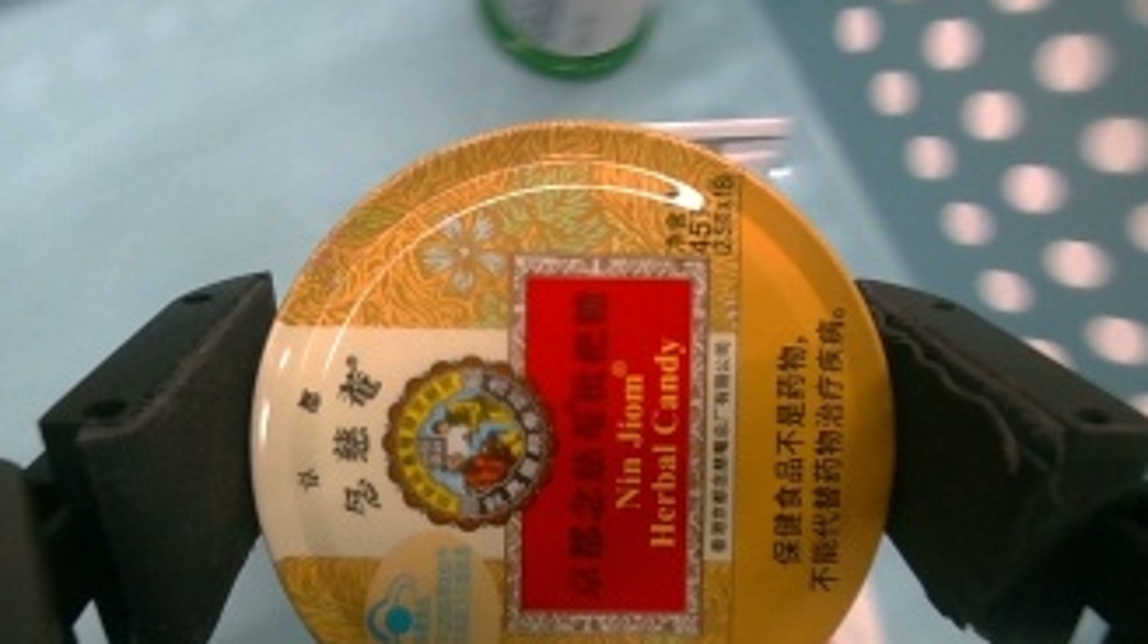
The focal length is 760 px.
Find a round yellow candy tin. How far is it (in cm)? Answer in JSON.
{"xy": [572, 439], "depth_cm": 7.4}
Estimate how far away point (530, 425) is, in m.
0.074
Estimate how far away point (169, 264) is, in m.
0.153
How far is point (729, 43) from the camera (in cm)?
17.1
